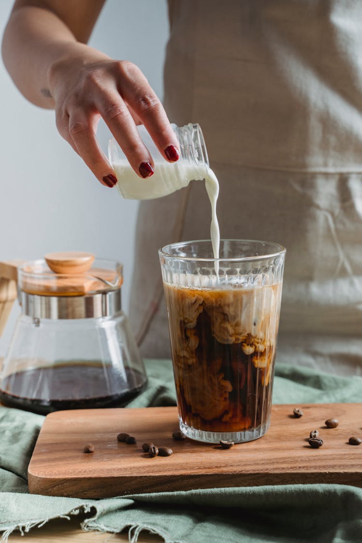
Quick one: depth of the glass rim?
[A] 1.368 m
[B] 0.940 m
[C] 1.991 m
[D] 0.646 m
[D] 0.646 m
how far away is the tall drinking glass at (222, 334) from the camera in this shot
[A] 1.665 m
[B] 0.661 m
[C] 2.642 m
[D] 1.049 m
[B] 0.661 m
Q: distance between the glass rim at (222, 259) and the tall drinking glass at (222, 334)?
[A] 0.013 m
[B] 0.103 m
[C] 0.052 m
[D] 0.026 m
[C] 0.052 m
Distance of the spot at (200, 10) from the lens?
[A] 0.408 m
[B] 0.881 m
[B] 0.881 m
Give an estimate of the distance between the spot at (330, 464) and the spot at (166, 388).
[A] 0.290 m
[B] 0.190 m
[C] 0.443 m
[D] 0.124 m
[B] 0.190 m
Looking at this photo, what's the depth of the spot at (330, 464)?
[A] 0.634 m
[B] 0.291 m
[A] 0.634 m
